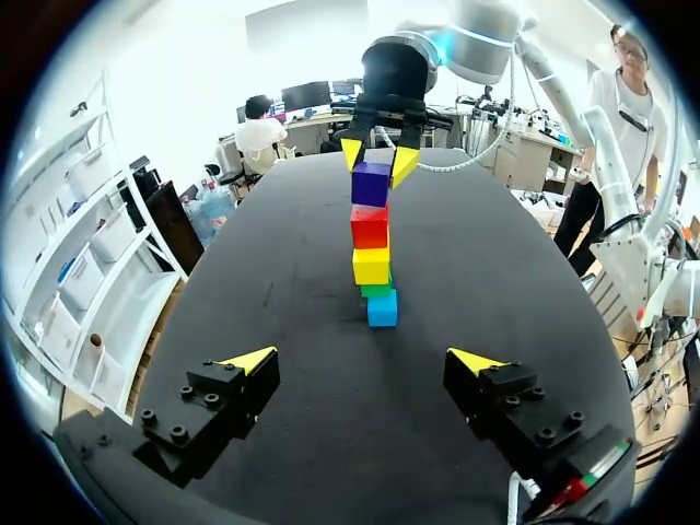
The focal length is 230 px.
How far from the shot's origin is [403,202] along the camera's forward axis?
0.442 metres

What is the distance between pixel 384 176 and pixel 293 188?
1.409 feet

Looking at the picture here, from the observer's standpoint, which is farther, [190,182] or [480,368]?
[190,182]

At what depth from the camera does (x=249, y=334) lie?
250mm

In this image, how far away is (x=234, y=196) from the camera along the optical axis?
7.007 feet

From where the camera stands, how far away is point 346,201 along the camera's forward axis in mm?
460

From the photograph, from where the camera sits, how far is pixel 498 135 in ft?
5.321

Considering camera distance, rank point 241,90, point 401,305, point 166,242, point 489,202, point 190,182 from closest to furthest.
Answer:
point 401,305 < point 489,202 < point 166,242 < point 190,182 < point 241,90

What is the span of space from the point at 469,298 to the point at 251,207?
499 mm

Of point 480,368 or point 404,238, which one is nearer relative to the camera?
point 480,368

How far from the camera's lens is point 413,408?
0.587ft

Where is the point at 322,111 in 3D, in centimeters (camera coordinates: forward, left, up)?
(221.6, 45.1, 182.6)

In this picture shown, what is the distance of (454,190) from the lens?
0.473 m

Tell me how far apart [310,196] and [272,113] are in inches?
96.68

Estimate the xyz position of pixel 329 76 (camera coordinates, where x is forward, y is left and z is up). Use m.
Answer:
(2.059, 0.375, 2.319)

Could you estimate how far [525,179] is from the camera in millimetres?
1551

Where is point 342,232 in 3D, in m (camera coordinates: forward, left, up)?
(0.382, 0.030, 0.058)

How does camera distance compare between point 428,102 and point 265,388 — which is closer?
point 265,388

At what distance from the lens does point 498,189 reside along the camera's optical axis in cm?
47.9

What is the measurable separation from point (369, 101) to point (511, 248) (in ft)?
1.010

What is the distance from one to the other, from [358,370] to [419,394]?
65mm

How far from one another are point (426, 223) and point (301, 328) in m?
0.268

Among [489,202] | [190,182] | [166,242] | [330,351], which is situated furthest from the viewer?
[190,182]
